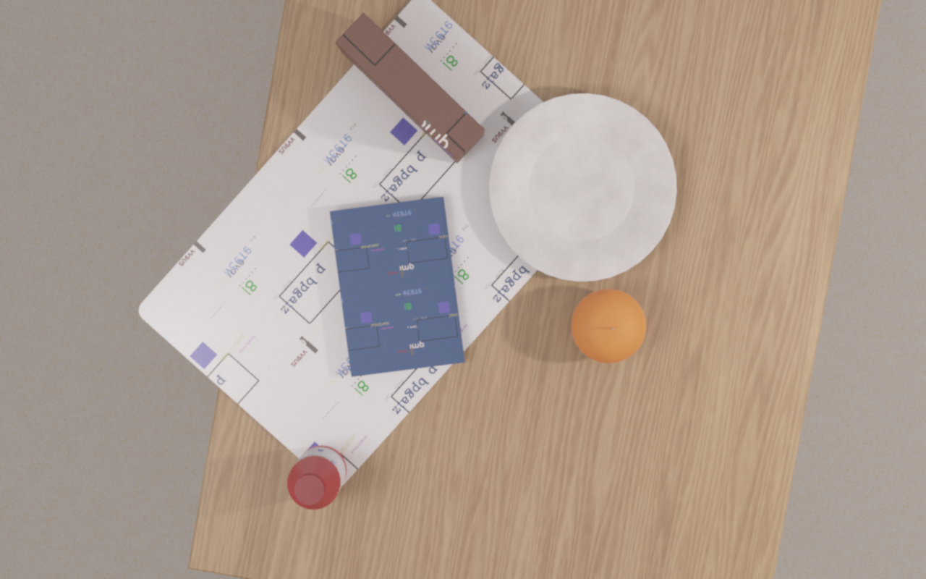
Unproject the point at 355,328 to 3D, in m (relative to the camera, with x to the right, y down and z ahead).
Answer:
(-0.115, 0.042, 1.562)

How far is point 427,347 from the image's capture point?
1562mm

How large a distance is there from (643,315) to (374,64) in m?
0.380

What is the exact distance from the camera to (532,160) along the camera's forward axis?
5.129 ft

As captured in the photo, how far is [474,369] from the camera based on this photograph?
1.581 m

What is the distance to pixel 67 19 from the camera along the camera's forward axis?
2.204 meters

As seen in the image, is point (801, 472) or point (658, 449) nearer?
point (658, 449)

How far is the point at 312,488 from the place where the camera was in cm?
145.8

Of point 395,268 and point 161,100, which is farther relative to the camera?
point 161,100

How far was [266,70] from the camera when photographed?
2205mm

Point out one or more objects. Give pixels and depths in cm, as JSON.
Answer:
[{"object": "box", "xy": [410, 87], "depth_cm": 147.5}, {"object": "book", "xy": [397, 286], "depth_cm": 156.0}]

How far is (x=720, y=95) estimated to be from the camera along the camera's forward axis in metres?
1.568

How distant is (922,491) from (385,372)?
3.434 ft

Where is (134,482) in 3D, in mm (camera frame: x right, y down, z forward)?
(-500, 294, 2230)

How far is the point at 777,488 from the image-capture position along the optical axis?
158.4 cm

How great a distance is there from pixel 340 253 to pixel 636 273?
31.9cm

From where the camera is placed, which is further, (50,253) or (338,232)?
(50,253)

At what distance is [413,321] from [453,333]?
0.045 meters
